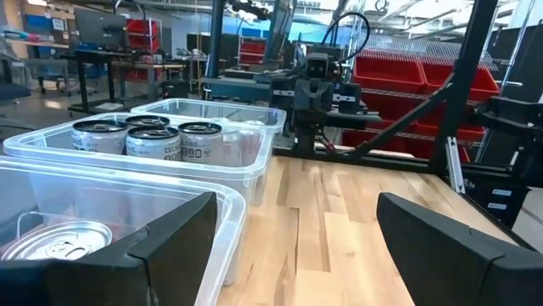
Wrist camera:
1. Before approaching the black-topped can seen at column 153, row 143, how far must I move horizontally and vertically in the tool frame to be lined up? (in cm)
Move the gripper 13.6 cm to the left and 3.0 cm down.
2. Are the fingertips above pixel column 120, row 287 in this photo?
Yes.
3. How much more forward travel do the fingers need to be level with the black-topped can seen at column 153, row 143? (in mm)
Around 178 mm to go.
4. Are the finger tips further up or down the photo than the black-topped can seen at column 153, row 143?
In the photo, the finger tips appear further down.
